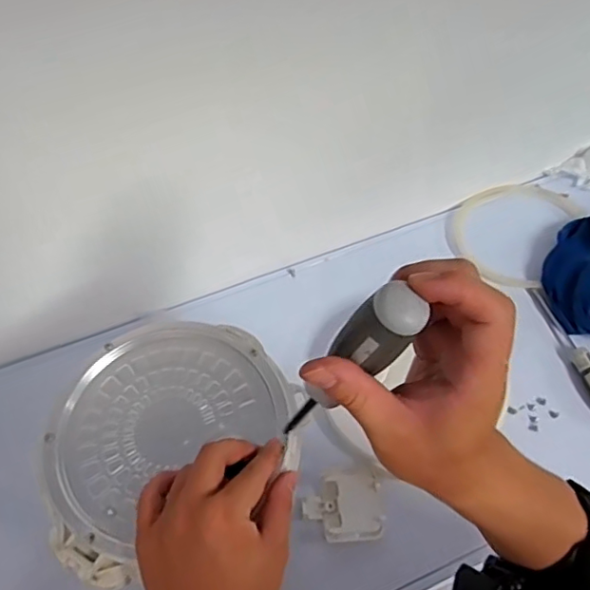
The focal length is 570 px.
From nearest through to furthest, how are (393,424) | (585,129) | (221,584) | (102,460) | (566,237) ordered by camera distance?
(393,424), (221,584), (102,460), (566,237), (585,129)

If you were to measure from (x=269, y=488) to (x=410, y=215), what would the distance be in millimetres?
465

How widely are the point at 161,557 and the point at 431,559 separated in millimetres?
388

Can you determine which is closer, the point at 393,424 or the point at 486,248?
the point at 393,424

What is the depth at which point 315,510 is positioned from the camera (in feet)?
1.987

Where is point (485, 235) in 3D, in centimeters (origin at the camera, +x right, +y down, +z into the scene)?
(27.1, -8.6, 80.9)

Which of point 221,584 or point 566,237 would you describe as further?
point 566,237

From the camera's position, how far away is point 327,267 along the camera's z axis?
78.5cm

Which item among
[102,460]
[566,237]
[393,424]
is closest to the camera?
[393,424]

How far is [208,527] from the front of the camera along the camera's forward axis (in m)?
0.355

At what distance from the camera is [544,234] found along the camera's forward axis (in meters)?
0.810

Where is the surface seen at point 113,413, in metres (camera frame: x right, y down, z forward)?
(-0.147, 0.096, 0.465)

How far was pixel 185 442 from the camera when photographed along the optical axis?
454mm

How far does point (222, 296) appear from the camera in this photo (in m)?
0.756

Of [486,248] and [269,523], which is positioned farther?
[486,248]

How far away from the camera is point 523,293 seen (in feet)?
2.505

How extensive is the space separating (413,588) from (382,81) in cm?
59.1

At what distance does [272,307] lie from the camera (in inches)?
30.51

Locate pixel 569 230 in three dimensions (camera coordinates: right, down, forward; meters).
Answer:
(0.373, -0.089, 0.772)

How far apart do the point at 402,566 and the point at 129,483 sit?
36.8 centimetres

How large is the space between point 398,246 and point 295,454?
0.440 meters

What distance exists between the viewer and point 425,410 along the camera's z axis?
0.287m

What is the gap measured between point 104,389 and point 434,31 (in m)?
0.537
